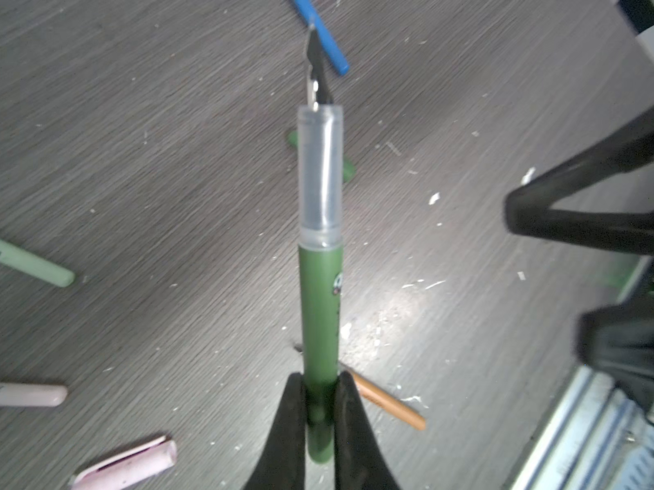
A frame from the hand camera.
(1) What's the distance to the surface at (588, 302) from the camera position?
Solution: about 0.30 metres
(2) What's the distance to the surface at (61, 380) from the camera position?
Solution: about 0.17 metres
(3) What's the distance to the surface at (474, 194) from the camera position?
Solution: about 0.27 metres
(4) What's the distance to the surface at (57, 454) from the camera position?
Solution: about 0.17 metres
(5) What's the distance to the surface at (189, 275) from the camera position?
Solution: about 0.19 metres
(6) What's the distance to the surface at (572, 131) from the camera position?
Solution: about 0.31 metres
